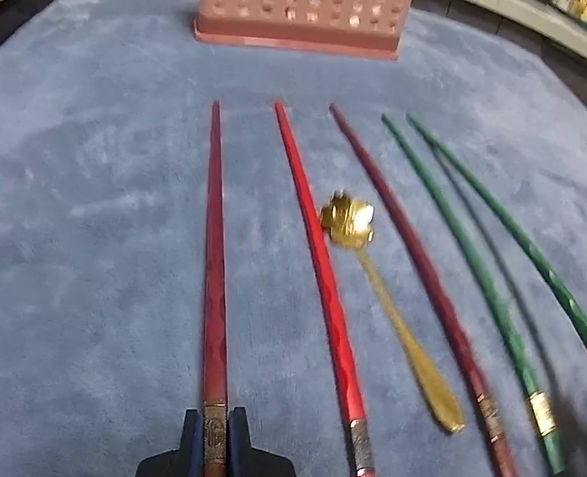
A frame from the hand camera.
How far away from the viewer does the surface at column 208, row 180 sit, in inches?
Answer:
Depth: 8.5 inches.
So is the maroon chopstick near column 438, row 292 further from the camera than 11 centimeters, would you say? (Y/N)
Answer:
Y
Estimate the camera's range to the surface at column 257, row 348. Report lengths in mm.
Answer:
I'd say 159 millimeters.
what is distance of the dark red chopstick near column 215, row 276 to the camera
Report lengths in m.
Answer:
Maybe 0.177 meters.
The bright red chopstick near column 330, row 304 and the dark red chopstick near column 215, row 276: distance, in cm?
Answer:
Roughly 5.0 centimeters in a straight line.
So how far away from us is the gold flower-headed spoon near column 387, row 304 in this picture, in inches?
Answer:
7.3 inches.
